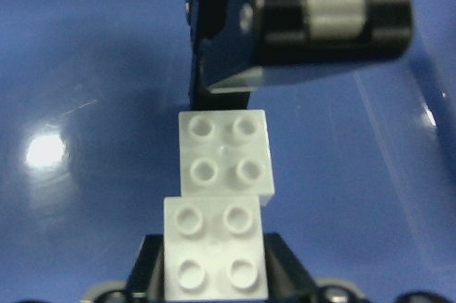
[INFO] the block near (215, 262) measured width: 3 cm
